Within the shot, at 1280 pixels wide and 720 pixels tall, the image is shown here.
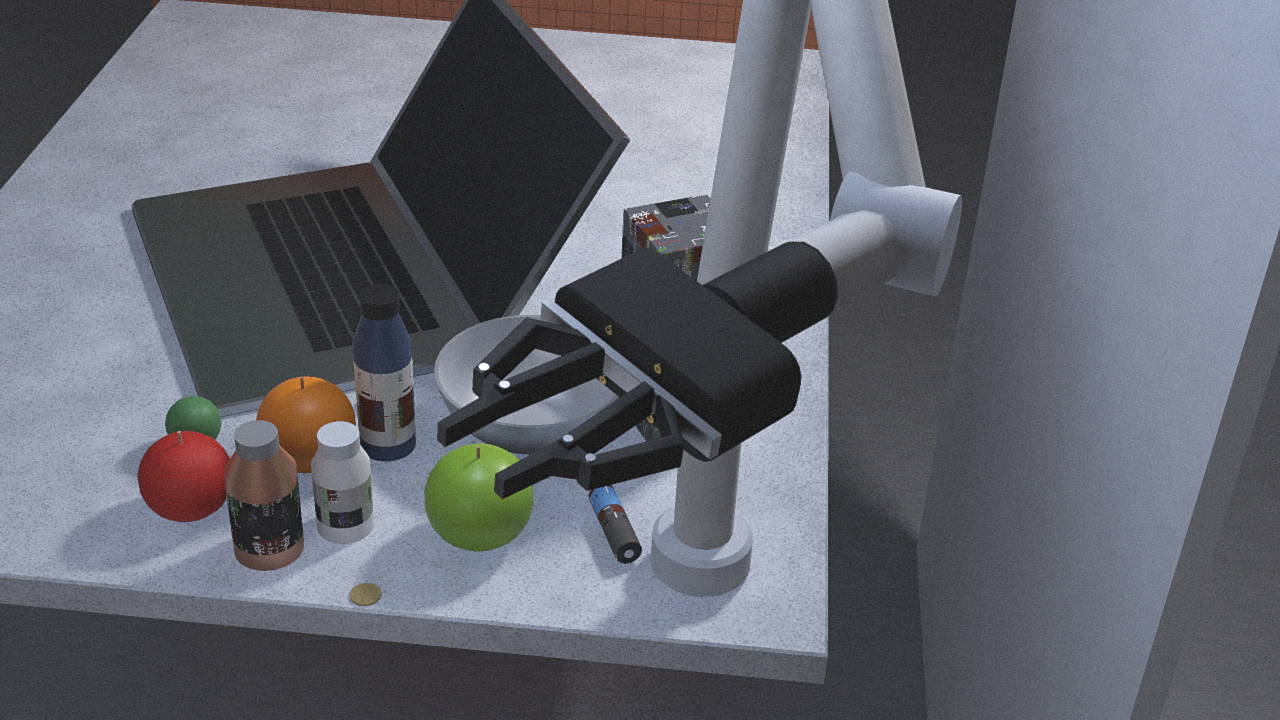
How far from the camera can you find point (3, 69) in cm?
359.1

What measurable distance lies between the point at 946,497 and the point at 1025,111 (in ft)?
1.881

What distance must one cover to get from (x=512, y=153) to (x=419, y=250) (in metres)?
0.142

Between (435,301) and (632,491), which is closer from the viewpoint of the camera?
(632,491)

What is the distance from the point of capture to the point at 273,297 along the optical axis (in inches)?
57.79

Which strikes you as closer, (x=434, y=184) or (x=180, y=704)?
(x=434, y=184)

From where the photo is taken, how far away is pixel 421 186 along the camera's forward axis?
5.190ft

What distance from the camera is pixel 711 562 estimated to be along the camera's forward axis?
1.173 m

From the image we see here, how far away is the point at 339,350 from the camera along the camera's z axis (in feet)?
4.611

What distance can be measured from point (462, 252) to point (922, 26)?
2.724 metres

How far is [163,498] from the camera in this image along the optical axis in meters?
1.200

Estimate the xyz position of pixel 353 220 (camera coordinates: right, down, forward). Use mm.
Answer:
(-274, -133, 1580)

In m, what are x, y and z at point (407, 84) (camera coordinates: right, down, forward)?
(-0.260, -0.309, 1.853)

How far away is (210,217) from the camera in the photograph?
5.170 ft

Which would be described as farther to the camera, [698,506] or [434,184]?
[434,184]

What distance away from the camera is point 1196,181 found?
43.10 inches

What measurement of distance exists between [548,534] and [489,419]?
49.6 cm
